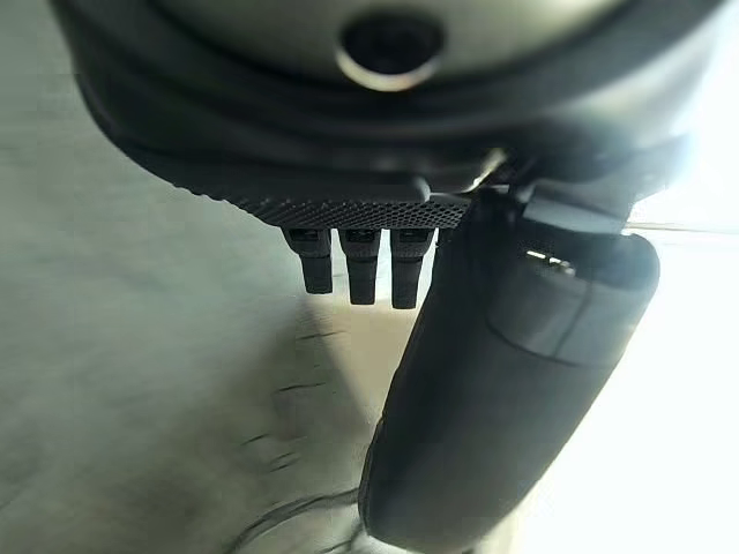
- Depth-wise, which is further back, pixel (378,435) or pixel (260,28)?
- pixel (378,435)
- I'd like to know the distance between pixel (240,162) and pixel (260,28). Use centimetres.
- 2.2 cm
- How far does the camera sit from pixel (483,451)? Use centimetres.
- 6.7 cm
